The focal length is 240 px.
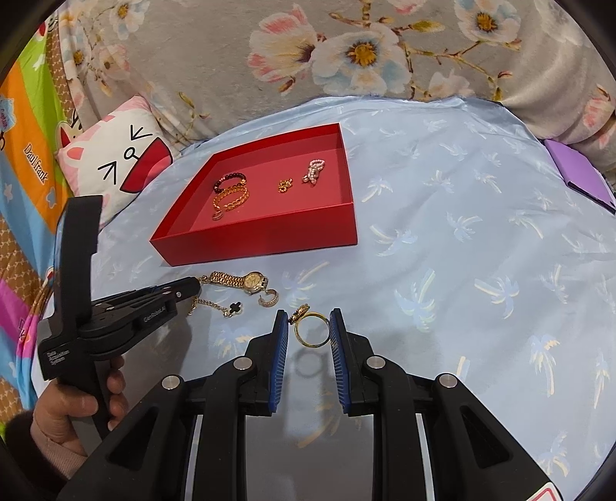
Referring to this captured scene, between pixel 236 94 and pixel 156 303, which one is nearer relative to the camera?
pixel 156 303

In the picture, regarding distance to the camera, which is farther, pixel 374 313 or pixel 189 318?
pixel 189 318

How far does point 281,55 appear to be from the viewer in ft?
1.278

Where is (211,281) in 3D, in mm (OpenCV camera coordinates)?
(-105, 23, 239)

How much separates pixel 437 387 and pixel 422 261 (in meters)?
0.153

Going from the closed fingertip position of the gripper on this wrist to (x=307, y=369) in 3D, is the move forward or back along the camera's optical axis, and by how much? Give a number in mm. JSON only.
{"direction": "forward", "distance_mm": 33}

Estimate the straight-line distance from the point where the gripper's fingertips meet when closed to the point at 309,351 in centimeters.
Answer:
5.3

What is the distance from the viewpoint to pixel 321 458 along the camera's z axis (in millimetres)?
115

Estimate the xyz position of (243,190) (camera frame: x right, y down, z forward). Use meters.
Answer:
(-0.105, -0.109, 0.357)

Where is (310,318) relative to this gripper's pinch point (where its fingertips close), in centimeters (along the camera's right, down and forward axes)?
(0.0, 1.2, 6.1)

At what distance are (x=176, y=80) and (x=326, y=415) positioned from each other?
76.0 centimetres

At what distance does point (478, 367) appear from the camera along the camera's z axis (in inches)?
4.96

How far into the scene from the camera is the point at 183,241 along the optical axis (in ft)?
0.786

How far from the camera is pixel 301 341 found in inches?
6.86

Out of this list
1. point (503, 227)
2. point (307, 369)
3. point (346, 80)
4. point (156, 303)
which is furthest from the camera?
point (346, 80)

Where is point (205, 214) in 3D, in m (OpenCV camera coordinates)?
(-0.161, -0.069, 0.342)

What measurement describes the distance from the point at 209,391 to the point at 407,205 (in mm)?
257

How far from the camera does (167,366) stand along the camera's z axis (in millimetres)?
183

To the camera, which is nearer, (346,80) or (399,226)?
(399,226)

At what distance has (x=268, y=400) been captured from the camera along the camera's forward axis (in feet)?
0.216

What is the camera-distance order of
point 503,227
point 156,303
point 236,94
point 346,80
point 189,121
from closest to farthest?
point 156,303
point 503,227
point 346,80
point 236,94
point 189,121

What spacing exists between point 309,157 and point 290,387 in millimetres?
349

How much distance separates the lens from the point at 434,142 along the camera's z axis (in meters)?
0.316

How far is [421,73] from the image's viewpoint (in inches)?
14.60

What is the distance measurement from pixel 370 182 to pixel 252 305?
0.212 meters

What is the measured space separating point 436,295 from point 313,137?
324 millimetres

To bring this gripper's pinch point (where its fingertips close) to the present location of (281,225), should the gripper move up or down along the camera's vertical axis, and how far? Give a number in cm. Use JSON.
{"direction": "up", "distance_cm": 6.7}
